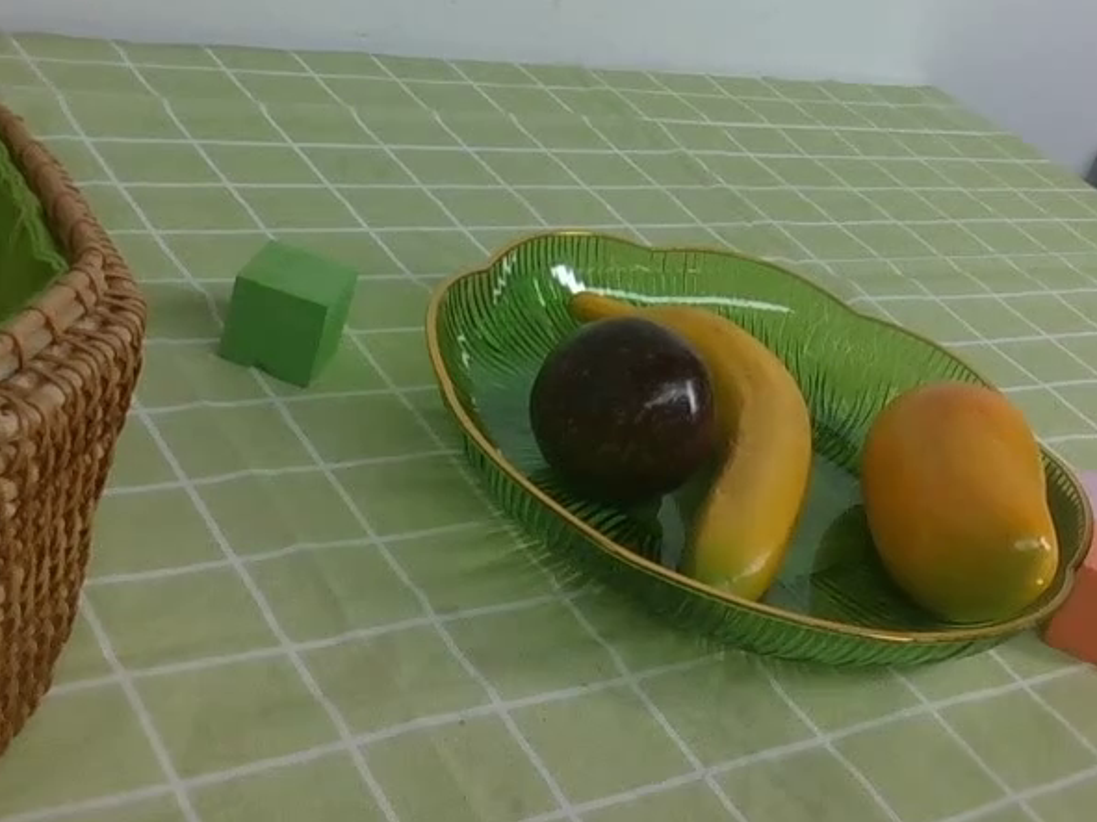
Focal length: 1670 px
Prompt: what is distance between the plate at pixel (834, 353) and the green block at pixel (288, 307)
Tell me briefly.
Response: Straight line: 9.5 inches.

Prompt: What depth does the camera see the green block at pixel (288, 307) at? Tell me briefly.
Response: Its depth is about 23.3 inches.

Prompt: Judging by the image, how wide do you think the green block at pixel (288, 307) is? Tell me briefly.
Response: 1.6 inches, roughly.

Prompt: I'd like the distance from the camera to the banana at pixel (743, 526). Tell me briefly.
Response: Roughly 20.8 inches from the viewpoint.

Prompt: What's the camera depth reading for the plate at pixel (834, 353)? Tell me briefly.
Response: The depth is 27.9 inches.

